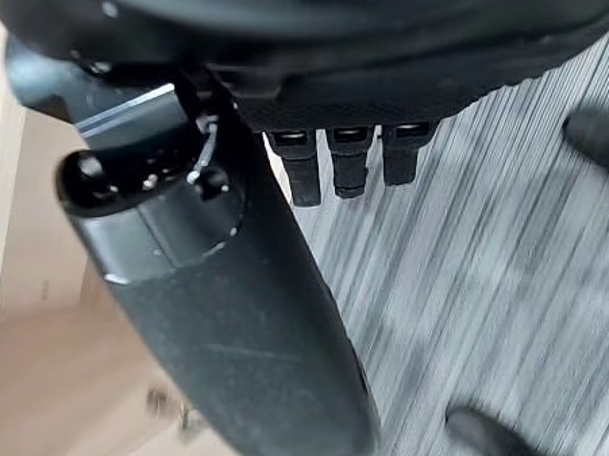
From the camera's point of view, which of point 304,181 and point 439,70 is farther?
point 304,181

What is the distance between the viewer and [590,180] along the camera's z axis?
532 millimetres

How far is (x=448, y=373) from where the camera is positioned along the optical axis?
2.033 ft

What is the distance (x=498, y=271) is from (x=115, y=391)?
0.545m

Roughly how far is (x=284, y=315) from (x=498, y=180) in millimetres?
573

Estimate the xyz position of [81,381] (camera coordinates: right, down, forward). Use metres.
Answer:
(-0.290, 0.198, 0.533)

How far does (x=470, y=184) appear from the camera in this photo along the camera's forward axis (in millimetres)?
585

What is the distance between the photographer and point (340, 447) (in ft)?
0.280

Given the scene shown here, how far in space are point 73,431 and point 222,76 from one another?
53.9cm

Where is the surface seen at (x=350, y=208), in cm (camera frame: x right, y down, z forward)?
(7.2, -3.2, 65.7)

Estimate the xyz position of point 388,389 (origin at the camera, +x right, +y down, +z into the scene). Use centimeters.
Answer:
(13.3, 25.9, 65.9)

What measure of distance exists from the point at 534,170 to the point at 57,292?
74.5 centimetres

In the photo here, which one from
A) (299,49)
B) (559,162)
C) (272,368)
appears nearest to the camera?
(299,49)

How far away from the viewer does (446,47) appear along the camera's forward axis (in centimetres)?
5.5

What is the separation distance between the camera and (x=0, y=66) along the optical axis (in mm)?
249

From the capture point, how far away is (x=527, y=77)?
0.218ft

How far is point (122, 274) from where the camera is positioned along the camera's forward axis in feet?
0.210

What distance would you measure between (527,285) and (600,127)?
0.730 ft

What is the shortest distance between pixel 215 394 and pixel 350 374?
0.028m

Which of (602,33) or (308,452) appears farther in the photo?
(308,452)

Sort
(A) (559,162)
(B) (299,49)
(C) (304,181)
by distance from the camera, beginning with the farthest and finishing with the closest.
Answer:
1. (A) (559,162)
2. (C) (304,181)
3. (B) (299,49)

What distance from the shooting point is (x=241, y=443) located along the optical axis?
3.25 inches

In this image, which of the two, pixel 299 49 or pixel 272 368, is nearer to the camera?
pixel 299 49
